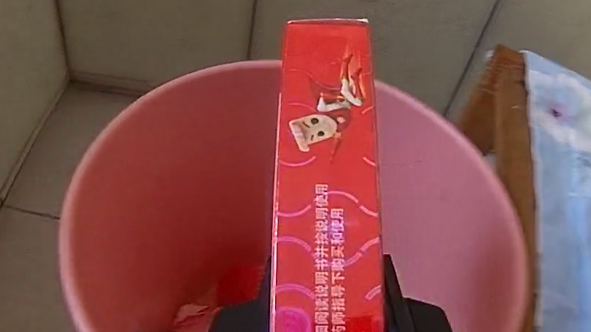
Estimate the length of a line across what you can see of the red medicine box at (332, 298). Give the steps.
True size ≈ 2.3 cm
Edge pixels: (270, 299), (382, 298)
Size in the image = √((382 - 270)² + (299 - 298)²) = 112 px
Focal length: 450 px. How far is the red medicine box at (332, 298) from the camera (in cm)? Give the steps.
Distance from the camera = focal length · true size / size in the image = 450 · 2.3 / 112 = 9.2 cm
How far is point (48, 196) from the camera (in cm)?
67.0
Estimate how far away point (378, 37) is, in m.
0.761
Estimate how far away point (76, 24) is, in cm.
72.5
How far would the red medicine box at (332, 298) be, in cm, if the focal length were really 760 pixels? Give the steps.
Distance from the camera = focal length · true size / size in the image = 760 · 2.3 / 112 = 15.6 cm
